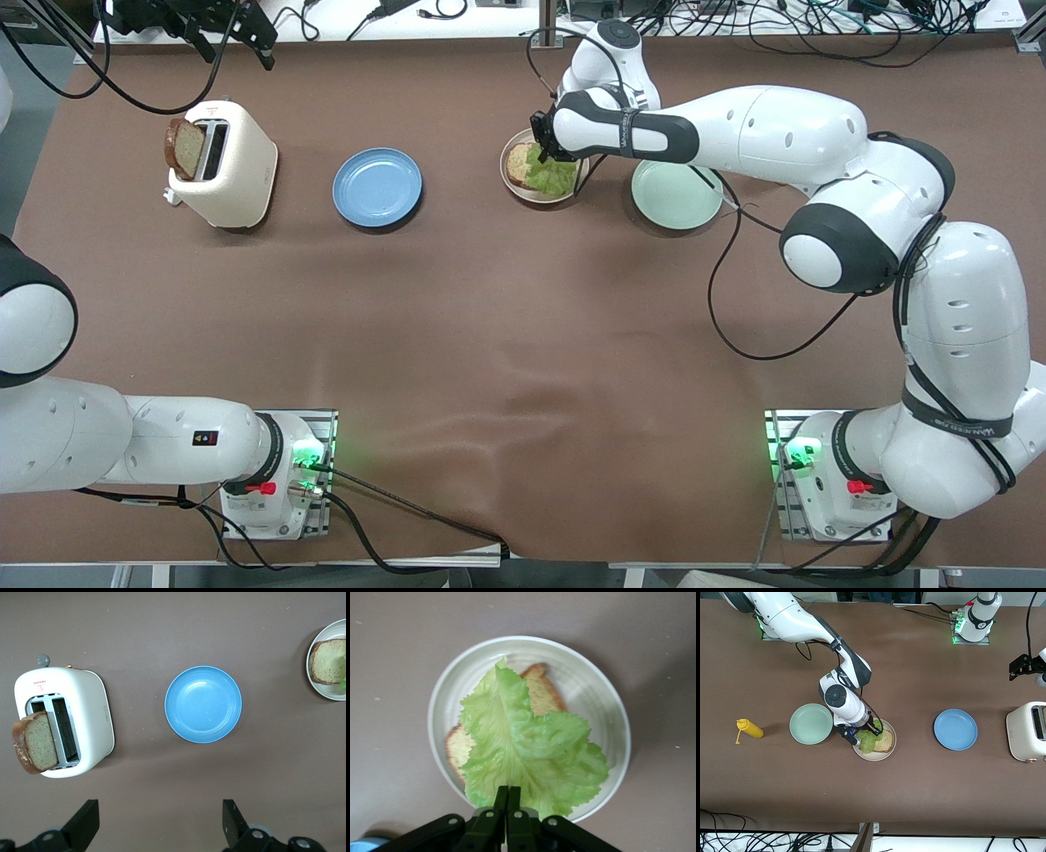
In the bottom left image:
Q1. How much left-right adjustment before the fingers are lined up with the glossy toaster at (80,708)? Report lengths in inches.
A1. 6.8 inches left

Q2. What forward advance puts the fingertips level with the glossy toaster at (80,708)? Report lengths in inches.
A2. 9.9 inches

